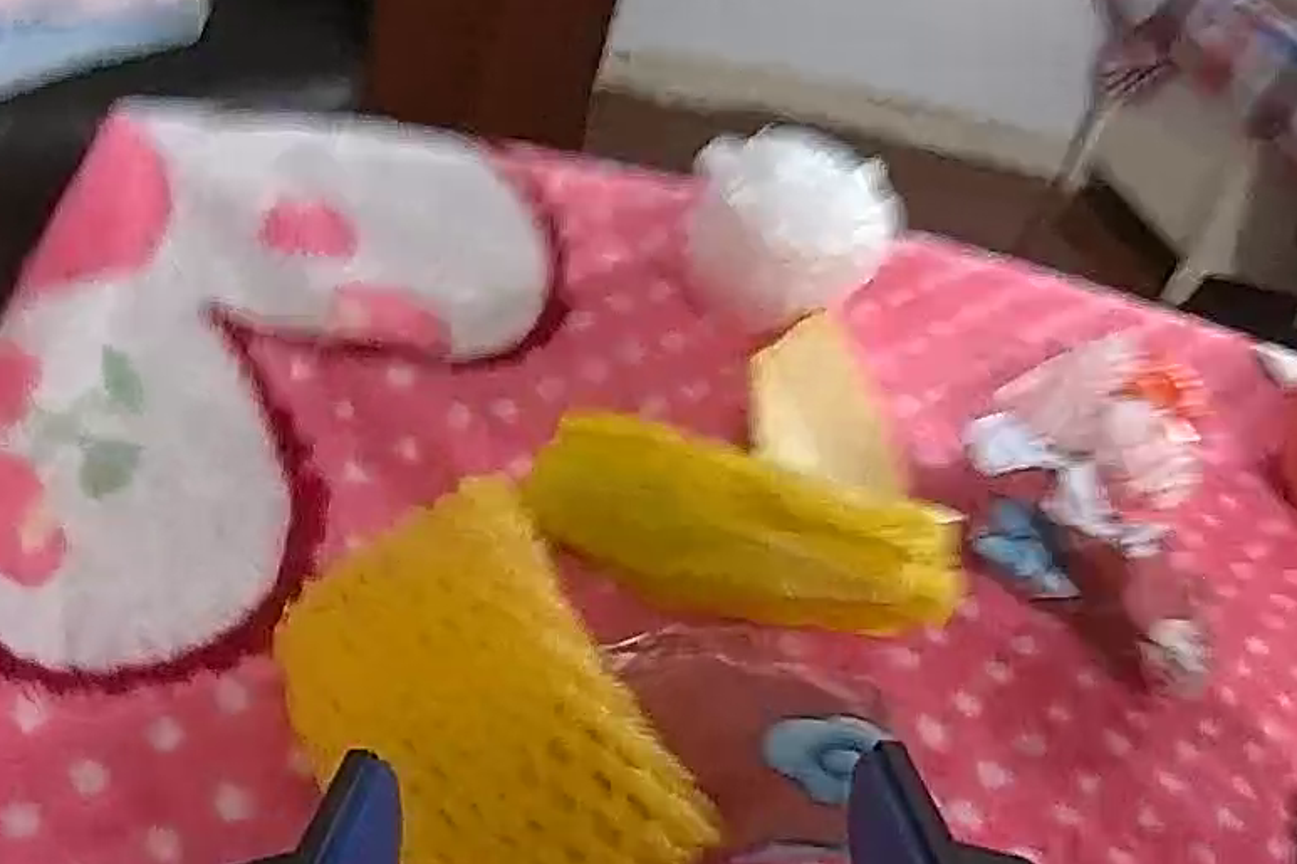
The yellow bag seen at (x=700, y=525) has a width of 0.04m.
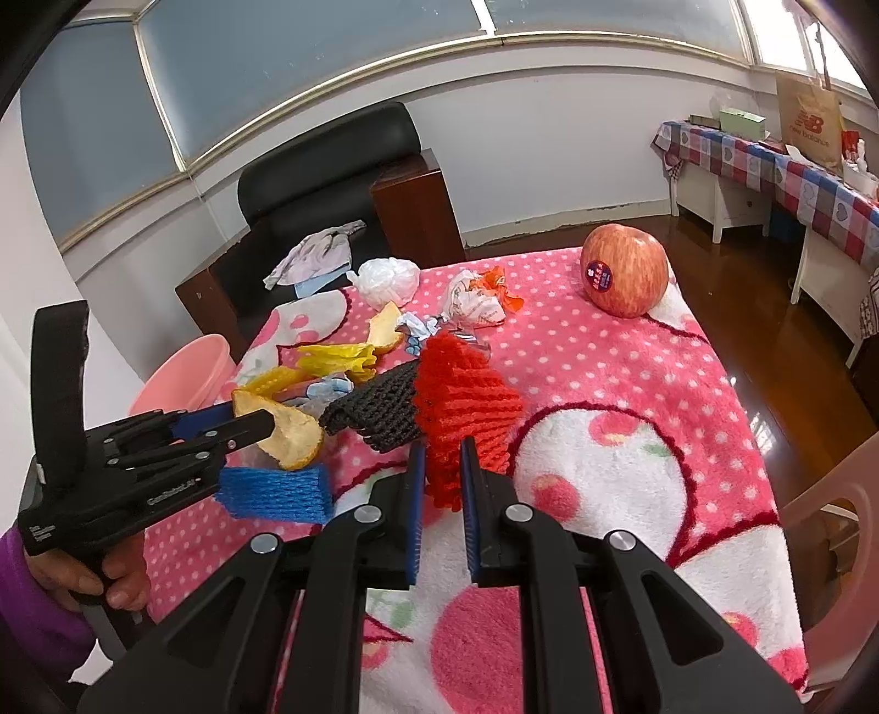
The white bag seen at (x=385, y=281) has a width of 0.07m.
